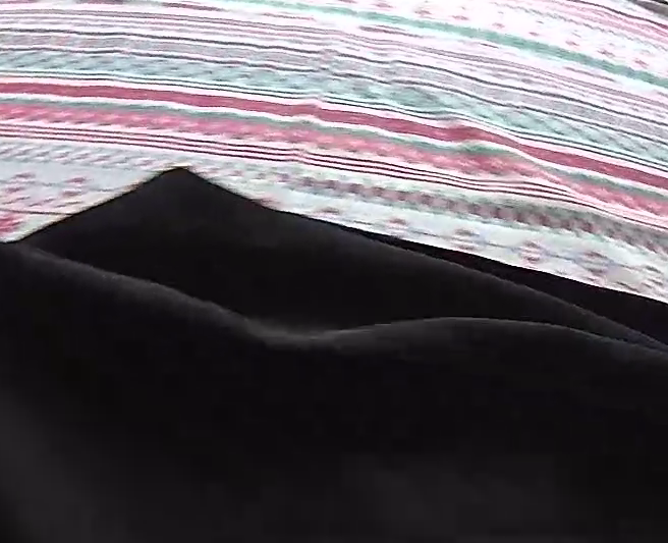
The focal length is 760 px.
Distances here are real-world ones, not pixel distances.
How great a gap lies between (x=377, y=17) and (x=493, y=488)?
0.376 meters

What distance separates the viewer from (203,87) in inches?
15.84

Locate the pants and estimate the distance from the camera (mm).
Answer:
(421, 439), 228 mm

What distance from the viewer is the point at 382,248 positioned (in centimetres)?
26.4

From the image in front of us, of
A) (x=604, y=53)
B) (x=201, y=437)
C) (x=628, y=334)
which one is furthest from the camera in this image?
(x=604, y=53)

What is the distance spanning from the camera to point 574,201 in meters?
0.349

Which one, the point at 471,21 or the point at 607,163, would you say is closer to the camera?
the point at 607,163

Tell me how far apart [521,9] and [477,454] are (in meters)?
0.441

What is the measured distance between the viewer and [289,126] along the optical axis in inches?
14.79

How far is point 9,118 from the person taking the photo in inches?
14.40

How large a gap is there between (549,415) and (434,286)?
0.059 meters

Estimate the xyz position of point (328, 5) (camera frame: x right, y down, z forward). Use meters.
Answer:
(-0.011, -0.188, 0.517)

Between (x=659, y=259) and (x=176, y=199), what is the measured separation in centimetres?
21.3

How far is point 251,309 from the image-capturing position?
0.847ft

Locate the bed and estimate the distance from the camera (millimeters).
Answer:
(339, 42), 466 millimeters

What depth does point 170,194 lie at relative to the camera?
0.268m

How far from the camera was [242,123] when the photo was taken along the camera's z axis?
373 millimetres

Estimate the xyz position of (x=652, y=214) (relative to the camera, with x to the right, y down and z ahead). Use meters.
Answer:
(0.156, -0.032, 0.355)

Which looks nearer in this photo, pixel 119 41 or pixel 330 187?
pixel 330 187
